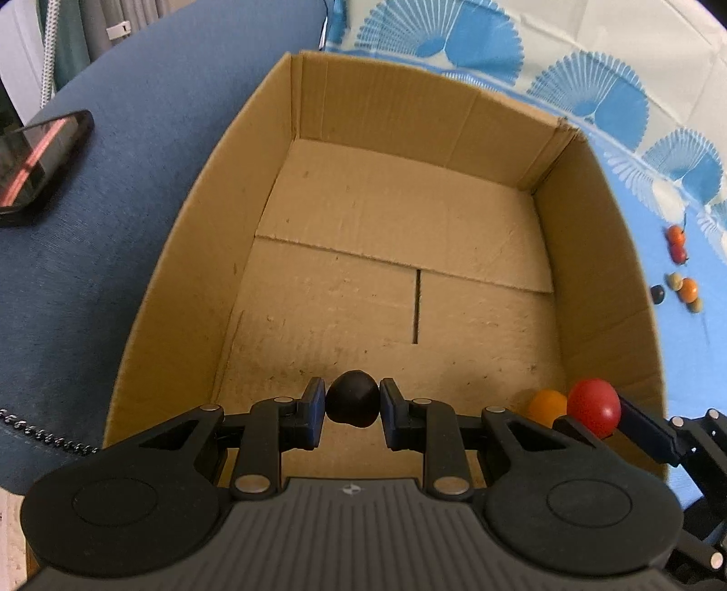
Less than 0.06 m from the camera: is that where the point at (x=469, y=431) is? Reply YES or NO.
NO
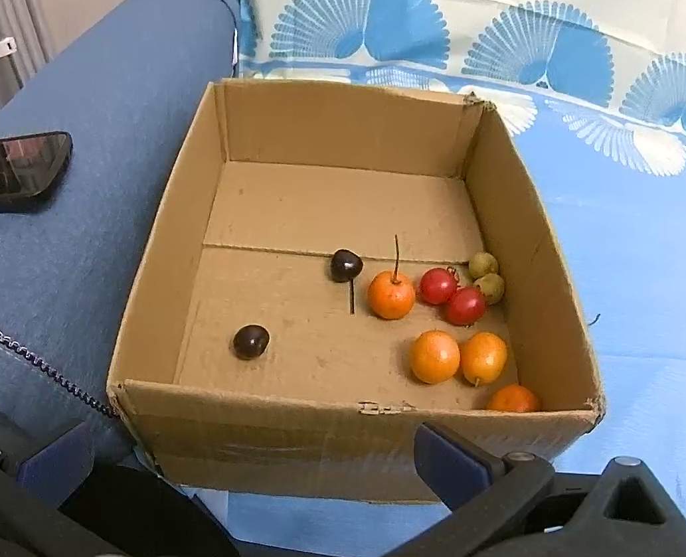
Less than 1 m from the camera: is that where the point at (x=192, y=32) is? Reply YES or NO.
YES
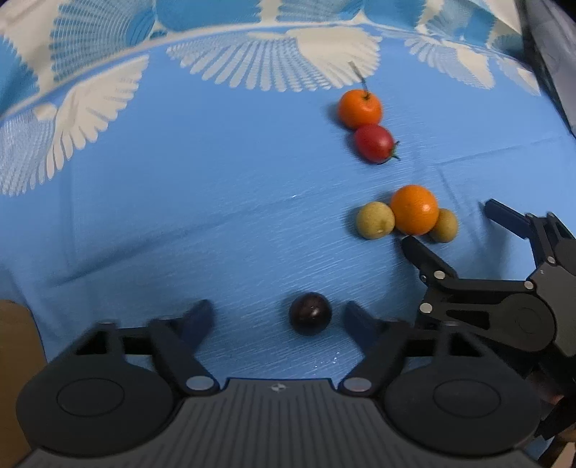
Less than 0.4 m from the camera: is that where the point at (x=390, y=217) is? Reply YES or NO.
YES
